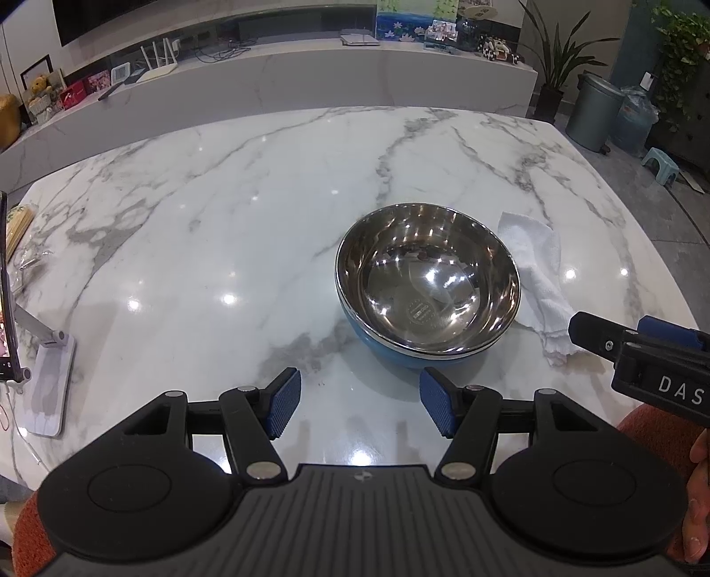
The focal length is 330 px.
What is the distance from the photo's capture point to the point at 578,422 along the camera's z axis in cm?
7.4

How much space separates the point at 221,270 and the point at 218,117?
1.340m

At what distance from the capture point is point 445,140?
0.446 m

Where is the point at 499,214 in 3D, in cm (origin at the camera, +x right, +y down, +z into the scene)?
(16.0, -9.5, 35.4)

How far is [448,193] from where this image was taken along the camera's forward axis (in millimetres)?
371

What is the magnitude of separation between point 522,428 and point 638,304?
335mm

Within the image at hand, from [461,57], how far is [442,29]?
0.189m

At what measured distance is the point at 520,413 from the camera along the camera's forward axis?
0.314ft

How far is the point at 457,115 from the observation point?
1.656ft

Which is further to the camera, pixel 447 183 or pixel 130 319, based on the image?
pixel 447 183

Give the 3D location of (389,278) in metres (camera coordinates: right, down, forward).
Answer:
(0.021, -0.013, 0.240)

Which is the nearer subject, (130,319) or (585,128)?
(130,319)

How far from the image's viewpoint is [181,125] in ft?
4.028

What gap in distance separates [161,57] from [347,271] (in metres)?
1.681

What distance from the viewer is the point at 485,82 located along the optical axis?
1.232 metres

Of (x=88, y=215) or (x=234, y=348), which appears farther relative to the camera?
(x=88, y=215)

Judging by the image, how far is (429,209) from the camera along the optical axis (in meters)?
0.242

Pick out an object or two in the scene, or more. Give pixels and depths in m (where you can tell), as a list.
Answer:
- steel bowl (428, 284): 0.241 m
- white stand (44, 377)
- marble table (222, 230): 0.325 m
- crumpled white cloth (539, 275): 0.265 m
